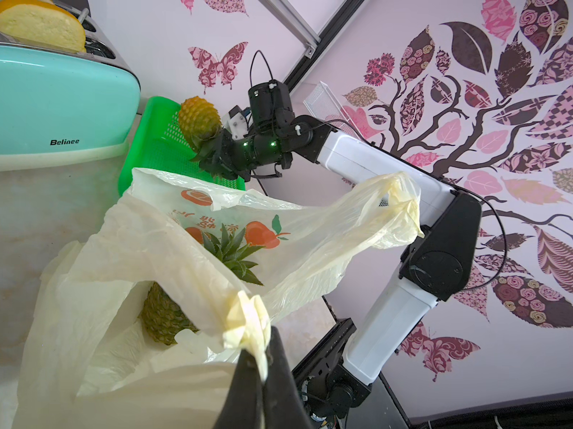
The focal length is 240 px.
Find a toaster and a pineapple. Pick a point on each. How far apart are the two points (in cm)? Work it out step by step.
Toaster: at (15, 103), depth ≈ 31.7 cm
Pineapple: at (199, 117), depth ≈ 52.8 cm
Gap across the image ≈ 20.0 cm
Depth gap = 52.8 - 31.7 = 21.1 cm
Straight-line distance = √(gap across the image² + depth gap²) = √(20.0² + 21.1²) = 29.1 cm
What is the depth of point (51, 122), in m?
0.366
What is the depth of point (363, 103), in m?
0.734
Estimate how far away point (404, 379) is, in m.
0.681
